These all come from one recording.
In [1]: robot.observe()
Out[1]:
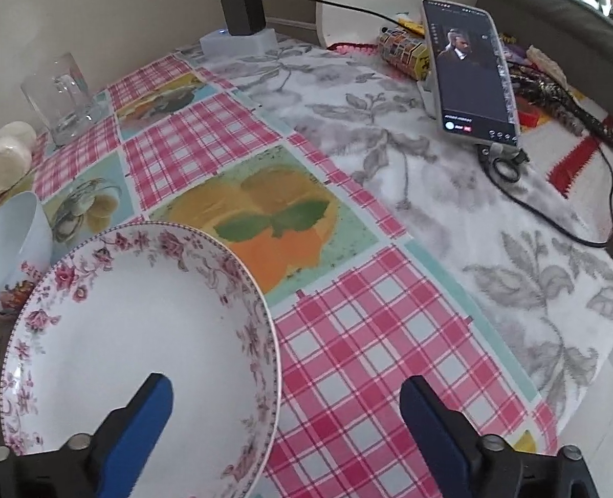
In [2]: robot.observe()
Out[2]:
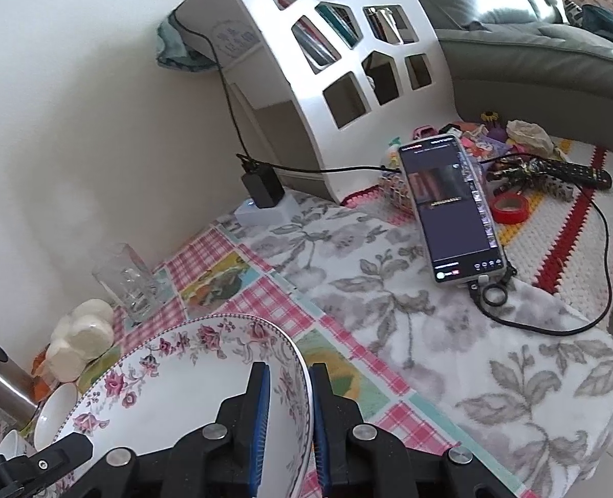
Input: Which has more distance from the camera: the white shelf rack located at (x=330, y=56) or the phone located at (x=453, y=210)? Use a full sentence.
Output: Of the phone located at (x=453, y=210) and the white shelf rack located at (x=330, y=56), the more remote from the camera is the white shelf rack.
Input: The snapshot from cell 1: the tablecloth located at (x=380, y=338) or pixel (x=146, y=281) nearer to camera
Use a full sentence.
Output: Between the tablecloth located at (x=380, y=338) and pixel (x=146, y=281), the lens is nearest to the tablecloth located at (x=380, y=338).
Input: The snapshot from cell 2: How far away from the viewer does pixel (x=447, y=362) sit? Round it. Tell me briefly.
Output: Pixel (x=447, y=362) sits 22cm from the camera.
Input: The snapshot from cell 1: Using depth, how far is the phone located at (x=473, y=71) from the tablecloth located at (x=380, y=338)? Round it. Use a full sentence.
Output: In the real scene, the phone located at (x=473, y=71) and the tablecloth located at (x=380, y=338) are separated by 24cm, point to point.
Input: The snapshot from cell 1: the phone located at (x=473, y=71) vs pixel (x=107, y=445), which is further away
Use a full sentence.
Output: Comparing how far the phone located at (x=473, y=71) and pixel (x=107, y=445) are from the camera, the farther is the phone located at (x=473, y=71).
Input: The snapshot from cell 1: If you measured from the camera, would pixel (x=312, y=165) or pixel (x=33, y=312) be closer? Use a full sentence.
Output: Between pixel (x=312, y=165) and pixel (x=33, y=312), the one that comes first in depth is pixel (x=33, y=312).
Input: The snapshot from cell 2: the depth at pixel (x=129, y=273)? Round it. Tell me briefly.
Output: The camera's distance to pixel (x=129, y=273) comes out to 42cm.
